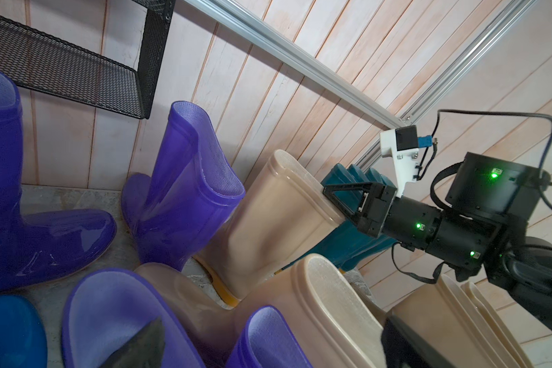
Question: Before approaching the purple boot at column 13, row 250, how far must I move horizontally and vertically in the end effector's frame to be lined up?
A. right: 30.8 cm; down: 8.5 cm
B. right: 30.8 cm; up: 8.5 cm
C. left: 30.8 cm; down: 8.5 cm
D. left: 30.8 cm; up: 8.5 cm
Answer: C.

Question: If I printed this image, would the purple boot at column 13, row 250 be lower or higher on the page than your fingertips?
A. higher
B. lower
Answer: A.

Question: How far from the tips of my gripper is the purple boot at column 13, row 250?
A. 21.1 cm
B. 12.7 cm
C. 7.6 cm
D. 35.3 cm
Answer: D.

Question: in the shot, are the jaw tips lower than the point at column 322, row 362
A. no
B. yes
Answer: A.

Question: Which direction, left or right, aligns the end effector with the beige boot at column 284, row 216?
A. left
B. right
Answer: B.

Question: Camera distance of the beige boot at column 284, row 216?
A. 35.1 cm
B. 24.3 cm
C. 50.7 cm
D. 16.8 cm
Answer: A.

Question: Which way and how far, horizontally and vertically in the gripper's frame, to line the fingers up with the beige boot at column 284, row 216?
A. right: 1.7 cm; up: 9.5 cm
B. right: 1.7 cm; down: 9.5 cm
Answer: B.

